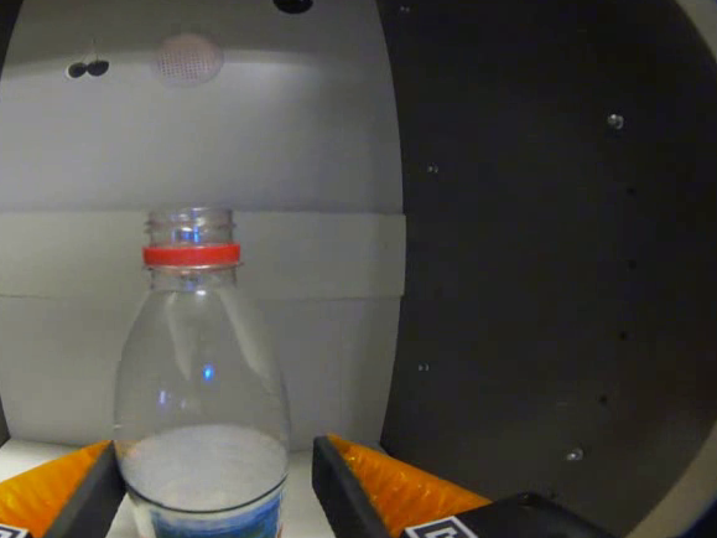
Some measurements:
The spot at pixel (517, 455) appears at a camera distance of 190 mm.
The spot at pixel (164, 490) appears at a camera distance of 96 mm.
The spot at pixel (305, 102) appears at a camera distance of 308 mm.
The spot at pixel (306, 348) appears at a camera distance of 323 mm.
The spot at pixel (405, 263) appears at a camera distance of 346 mm.
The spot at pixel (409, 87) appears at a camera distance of 314 mm.
